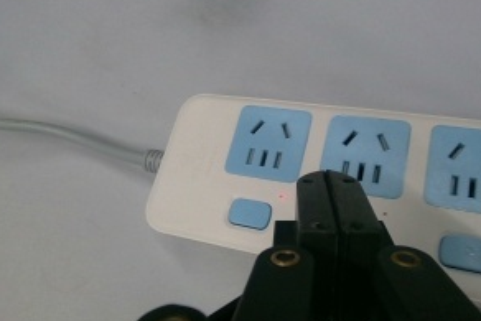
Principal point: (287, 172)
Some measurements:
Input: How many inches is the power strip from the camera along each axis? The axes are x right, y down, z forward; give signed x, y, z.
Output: [2.6, 0.1, 5.3]
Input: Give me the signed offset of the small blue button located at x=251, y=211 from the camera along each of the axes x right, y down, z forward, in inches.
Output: [-0.6, 0.6, 5.9]
